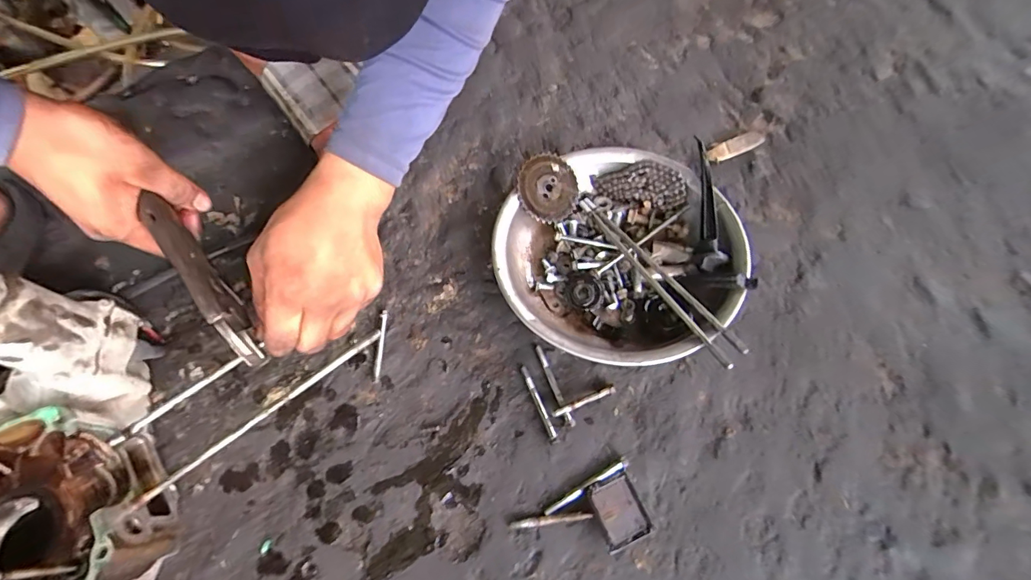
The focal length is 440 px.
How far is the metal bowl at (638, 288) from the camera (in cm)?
38.4
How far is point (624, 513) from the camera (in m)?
0.302
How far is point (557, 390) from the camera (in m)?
0.346
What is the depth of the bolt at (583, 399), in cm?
34.2
